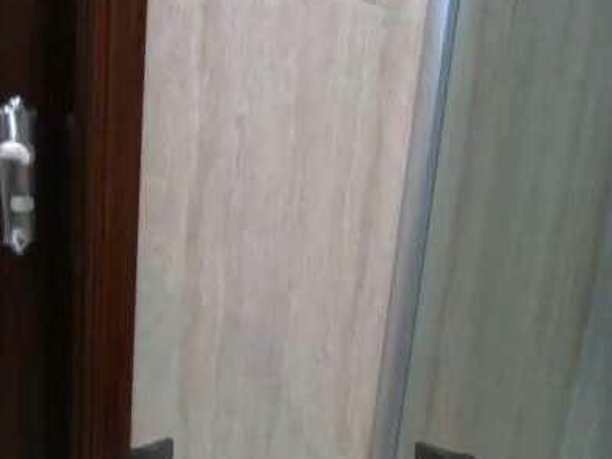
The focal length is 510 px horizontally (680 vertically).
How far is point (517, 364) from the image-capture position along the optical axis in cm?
75.5

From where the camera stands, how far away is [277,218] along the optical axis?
2.415 feet

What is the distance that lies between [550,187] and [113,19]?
58.9cm

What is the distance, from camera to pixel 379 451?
0.901 metres

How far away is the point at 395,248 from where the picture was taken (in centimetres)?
88.9

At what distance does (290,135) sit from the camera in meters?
0.732

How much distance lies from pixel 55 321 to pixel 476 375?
0.617m

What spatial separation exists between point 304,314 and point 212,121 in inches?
10.54

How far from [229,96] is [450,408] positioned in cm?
50.9

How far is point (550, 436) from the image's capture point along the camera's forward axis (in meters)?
0.715

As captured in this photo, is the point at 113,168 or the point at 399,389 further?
the point at 399,389

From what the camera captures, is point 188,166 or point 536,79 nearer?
point 188,166

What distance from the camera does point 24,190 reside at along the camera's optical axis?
0.599 metres

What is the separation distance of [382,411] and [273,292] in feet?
0.961

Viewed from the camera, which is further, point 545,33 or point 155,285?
point 545,33

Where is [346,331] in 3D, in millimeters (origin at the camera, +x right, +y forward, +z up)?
(67, 846, -127)

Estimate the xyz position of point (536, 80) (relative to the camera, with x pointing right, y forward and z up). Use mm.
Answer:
(323, 758, 156)

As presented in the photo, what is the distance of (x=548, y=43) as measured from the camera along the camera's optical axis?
75.0 cm

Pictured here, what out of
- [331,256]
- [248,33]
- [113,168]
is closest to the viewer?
[113,168]

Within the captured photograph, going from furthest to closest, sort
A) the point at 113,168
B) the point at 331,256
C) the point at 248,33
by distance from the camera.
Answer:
the point at 331,256 → the point at 248,33 → the point at 113,168

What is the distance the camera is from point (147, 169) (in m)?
0.614

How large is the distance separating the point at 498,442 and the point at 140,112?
0.617m

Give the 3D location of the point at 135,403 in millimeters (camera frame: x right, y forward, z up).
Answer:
(-222, 639, -169)
